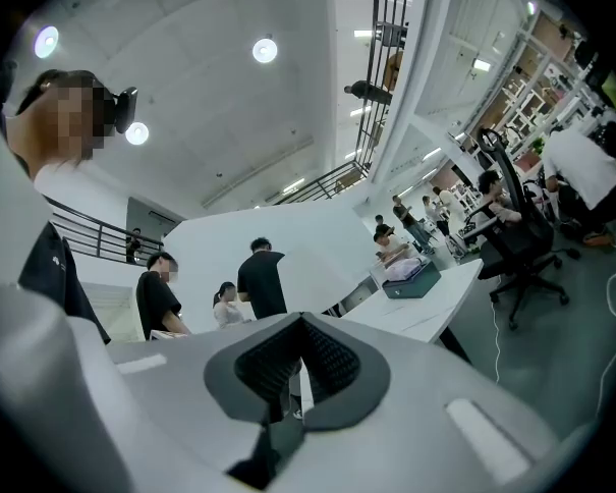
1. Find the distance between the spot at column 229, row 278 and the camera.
241 centimetres
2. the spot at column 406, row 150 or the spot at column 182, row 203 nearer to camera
the spot at column 406, row 150
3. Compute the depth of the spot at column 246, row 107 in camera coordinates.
326 centimetres
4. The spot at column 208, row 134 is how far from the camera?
343 centimetres
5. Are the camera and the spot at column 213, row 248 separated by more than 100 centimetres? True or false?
true
